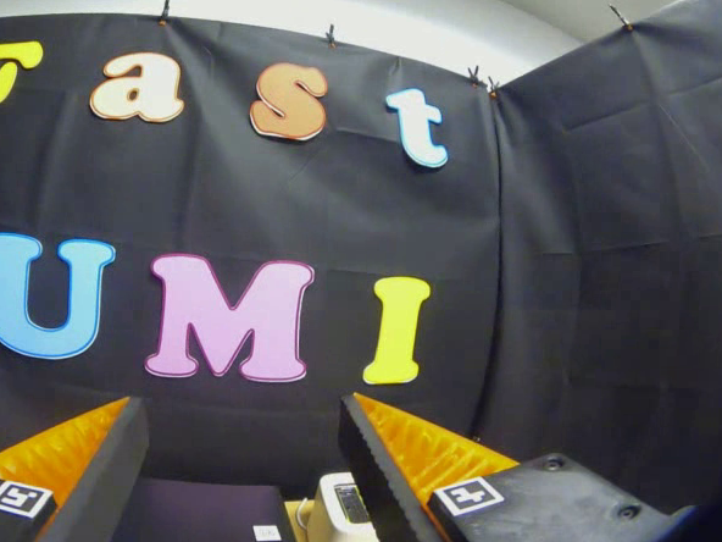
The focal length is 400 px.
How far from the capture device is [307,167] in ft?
3.397

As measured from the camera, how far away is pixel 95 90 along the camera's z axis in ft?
2.658

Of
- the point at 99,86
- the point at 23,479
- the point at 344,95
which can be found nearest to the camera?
the point at 23,479

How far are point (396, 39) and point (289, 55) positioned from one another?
642 millimetres

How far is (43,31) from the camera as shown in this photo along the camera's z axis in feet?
2.421

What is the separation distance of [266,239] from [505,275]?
74.4 cm

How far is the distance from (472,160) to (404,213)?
382 millimetres

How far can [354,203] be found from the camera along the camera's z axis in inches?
42.27

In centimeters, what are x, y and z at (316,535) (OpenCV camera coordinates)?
(-2.7, 49.9, 52.0)

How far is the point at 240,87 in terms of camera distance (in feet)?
3.243

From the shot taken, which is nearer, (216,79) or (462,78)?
(216,79)

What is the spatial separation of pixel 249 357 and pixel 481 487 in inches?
35.09

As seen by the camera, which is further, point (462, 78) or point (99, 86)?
point (462, 78)

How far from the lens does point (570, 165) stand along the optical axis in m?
1.088

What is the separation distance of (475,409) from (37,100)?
1.667 metres

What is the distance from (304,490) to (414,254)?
791 mm

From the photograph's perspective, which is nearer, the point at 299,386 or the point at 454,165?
the point at 299,386

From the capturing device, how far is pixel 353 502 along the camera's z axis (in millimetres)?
548

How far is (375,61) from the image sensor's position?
3.963 ft

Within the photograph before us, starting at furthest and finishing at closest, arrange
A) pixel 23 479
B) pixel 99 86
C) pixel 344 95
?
1. pixel 344 95
2. pixel 99 86
3. pixel 23 479

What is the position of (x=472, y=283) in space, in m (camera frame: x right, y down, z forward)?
(0.347, 0.049, 1.200)

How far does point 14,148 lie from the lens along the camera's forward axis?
700 millimetres

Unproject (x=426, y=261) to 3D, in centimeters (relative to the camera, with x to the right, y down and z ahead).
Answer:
(18.9, -2.7, 113.8)
